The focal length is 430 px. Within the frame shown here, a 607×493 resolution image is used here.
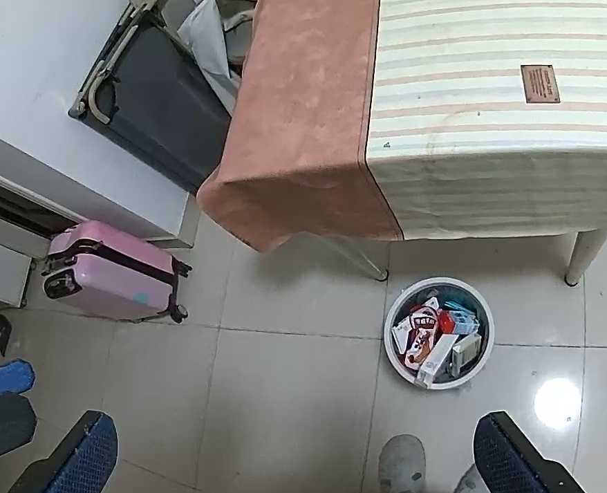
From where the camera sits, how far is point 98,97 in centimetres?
113.2

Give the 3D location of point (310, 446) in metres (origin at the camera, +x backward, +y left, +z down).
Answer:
(-1.155, -0.023, 0.588)

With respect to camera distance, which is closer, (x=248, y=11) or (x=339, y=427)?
(x=339, y=427)

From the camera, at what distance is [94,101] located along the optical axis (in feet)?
3.664

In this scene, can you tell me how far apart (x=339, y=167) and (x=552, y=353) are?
807 millimetres

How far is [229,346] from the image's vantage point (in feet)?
4.607

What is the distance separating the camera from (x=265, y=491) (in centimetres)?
115.5

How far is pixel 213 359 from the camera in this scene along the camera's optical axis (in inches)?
55.64

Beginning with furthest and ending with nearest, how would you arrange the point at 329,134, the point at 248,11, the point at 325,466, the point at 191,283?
the point at 191,283 > the point at 248,11 > the point at 325,466 > the point at 329,134

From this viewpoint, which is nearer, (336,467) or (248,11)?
(336,467)

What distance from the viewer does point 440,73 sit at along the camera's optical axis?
56.8 centimetres

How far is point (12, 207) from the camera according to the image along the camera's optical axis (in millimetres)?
1864

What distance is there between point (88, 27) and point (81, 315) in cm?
131.6

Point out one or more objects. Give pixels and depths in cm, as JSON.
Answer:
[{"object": "pink suitcase", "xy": [113, 273], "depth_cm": 126.6}]

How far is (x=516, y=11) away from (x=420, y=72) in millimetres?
213

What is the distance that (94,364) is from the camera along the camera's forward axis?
5.503ft

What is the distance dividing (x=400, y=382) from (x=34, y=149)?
1.255 m

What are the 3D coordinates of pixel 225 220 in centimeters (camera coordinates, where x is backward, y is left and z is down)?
(-76.3, 14.1, -4.9)
